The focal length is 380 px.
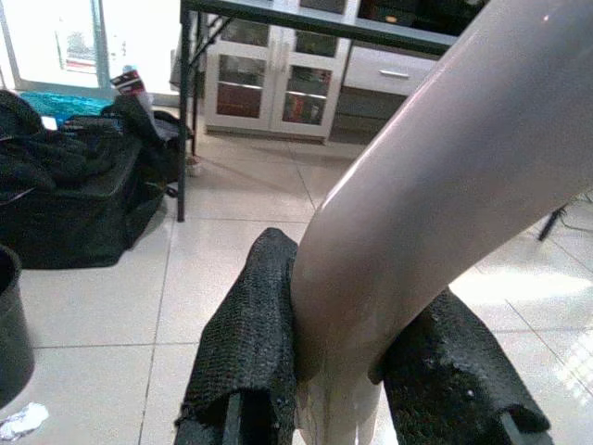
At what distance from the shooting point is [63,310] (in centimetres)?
90.6

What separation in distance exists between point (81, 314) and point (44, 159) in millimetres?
394

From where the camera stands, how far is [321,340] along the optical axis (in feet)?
0.21

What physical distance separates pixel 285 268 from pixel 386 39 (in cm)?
119.0

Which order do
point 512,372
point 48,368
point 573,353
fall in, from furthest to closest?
point 573,353 > point 48,368 > point 512,372

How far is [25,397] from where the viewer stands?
28.80 inches

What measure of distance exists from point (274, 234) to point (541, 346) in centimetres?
120.9

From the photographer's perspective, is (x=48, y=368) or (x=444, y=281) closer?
(x=444, y=281)

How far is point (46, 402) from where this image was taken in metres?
0.73

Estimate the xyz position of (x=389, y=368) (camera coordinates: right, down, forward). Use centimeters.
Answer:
(1.7, 2.7, 6.8)

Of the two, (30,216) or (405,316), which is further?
(30,216)

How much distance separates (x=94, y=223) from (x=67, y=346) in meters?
0.30

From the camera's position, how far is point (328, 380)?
7.1 cm

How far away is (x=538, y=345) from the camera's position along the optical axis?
1025 millimetres

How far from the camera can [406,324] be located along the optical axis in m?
0.06

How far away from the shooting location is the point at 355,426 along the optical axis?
9.0 cm

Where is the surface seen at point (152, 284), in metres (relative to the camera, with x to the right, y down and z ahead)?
(-0.392, 0.176, 1.018)
